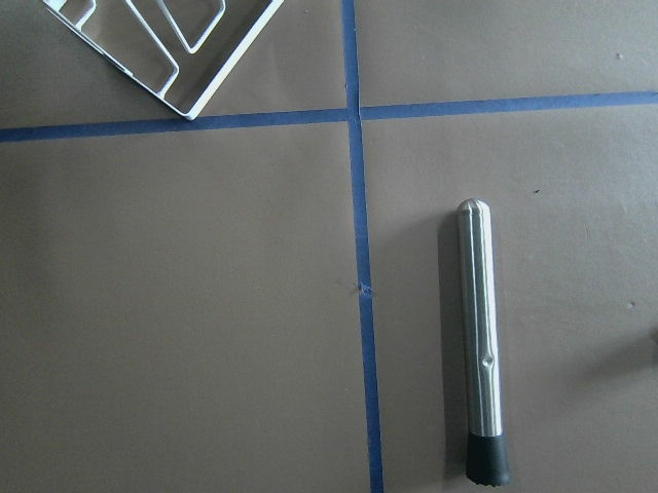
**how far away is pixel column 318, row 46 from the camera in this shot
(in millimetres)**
approx. 360 millimeters

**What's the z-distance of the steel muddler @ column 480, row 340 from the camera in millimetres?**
approx. 349 millimeters

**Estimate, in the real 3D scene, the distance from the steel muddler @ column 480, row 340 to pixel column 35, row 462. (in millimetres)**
approx. 348 millimeters

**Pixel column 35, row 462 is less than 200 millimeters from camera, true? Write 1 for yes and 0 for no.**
0

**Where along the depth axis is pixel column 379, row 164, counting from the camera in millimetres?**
approx. 364 millimeters

